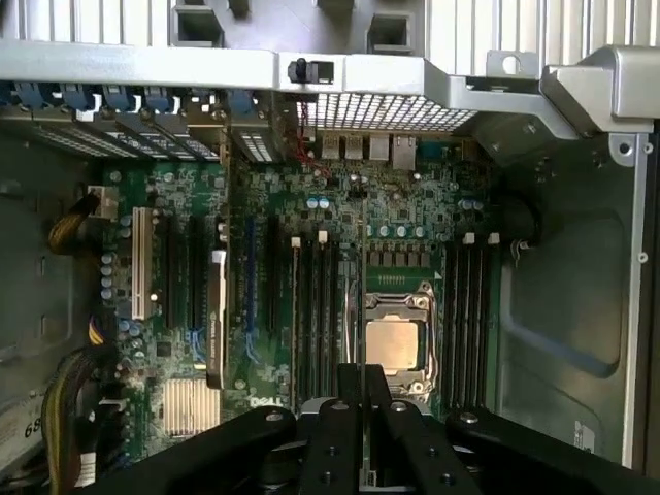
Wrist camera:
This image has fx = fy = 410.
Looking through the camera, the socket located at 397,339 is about 32.7 cm away.
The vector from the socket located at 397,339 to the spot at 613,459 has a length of 15.7 cm.
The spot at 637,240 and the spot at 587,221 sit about 4.2 cm from each other.
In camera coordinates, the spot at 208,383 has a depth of 26.2 cm.
